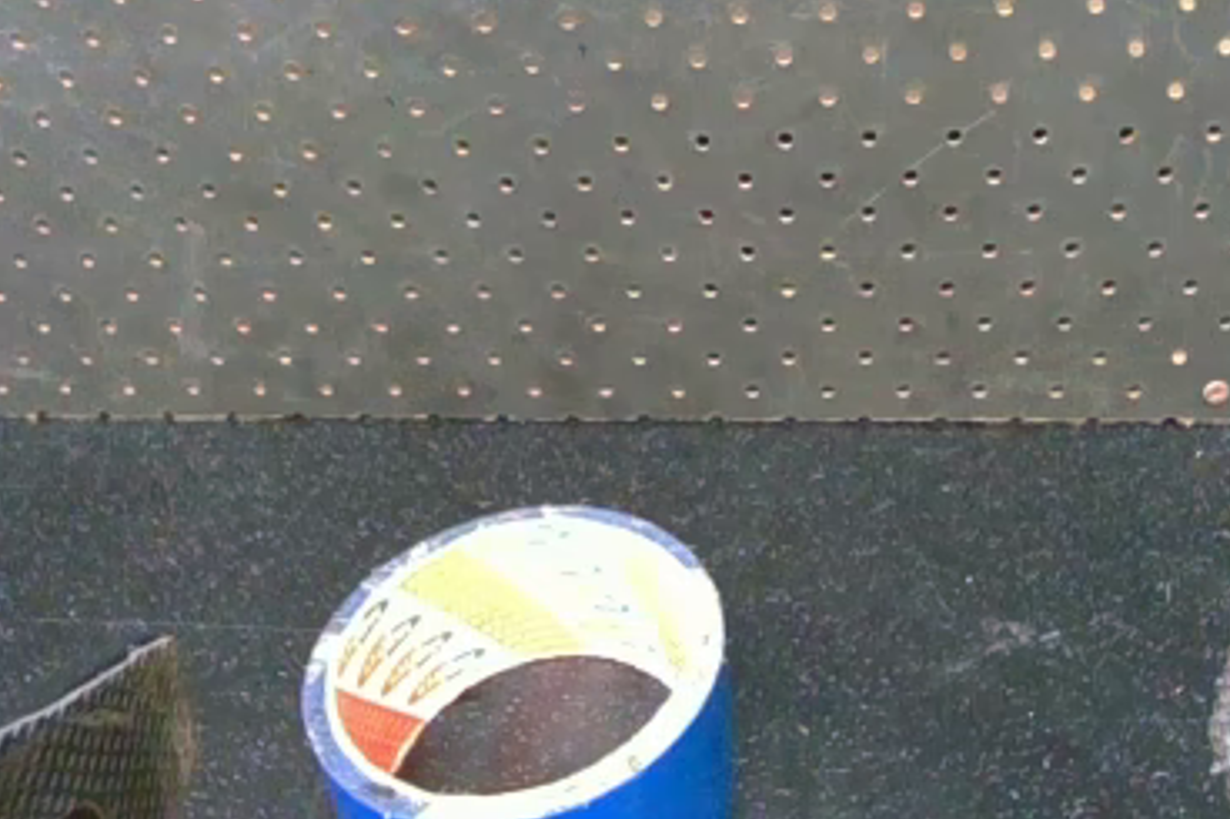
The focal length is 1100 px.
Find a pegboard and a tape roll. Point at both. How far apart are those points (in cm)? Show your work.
Pegboard: at (997, 58), depth ≈ 31.8 cm
Tape roll: at (516, 676), depth ≈ 29.6 cm
Difference in the image plane ≈ 22.0 cm
Depth difference = 31.8 − 29.6 = 2.2 cm
Total distance = √(difference in the image plane² + depth difference²) = √(22.0² + 2.2²) = 22.1 cm
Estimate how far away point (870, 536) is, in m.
0.333
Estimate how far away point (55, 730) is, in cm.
7.8
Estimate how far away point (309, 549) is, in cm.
34.2
